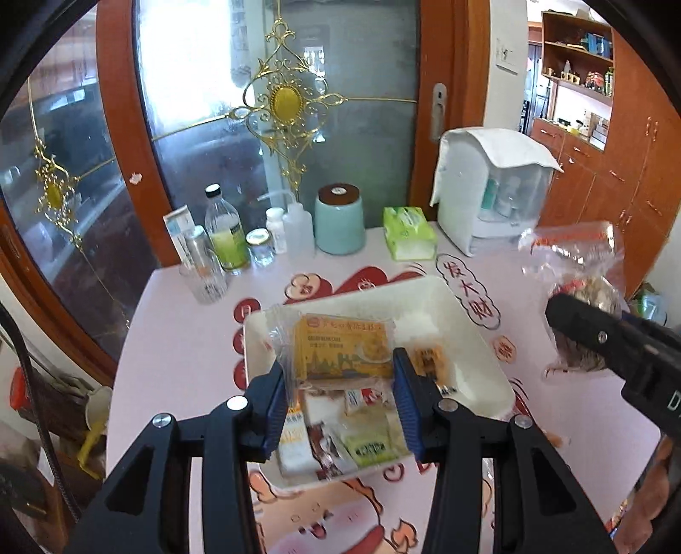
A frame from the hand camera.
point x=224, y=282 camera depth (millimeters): 526
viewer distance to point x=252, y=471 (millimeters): 280
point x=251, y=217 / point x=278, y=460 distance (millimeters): 511
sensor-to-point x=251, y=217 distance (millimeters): 584
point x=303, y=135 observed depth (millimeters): 484
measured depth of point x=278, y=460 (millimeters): 274
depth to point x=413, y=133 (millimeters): 533
